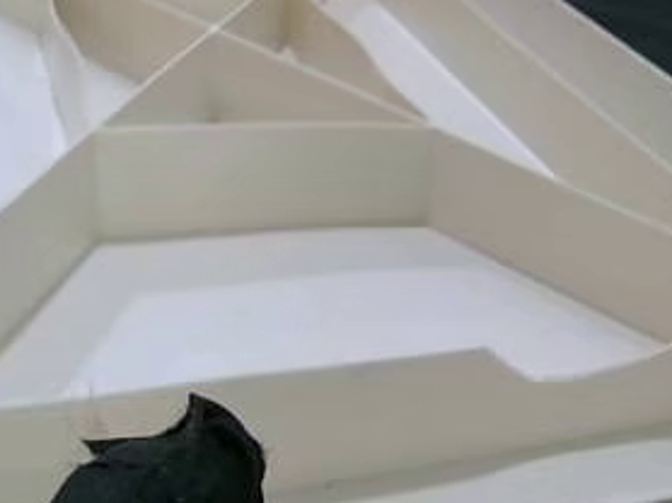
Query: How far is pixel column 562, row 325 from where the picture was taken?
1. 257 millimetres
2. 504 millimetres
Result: 1
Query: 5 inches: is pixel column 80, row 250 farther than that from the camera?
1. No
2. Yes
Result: 2
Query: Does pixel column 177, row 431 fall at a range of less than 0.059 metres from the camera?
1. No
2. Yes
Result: 1
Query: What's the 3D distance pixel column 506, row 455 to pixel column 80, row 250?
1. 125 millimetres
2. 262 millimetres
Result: 1
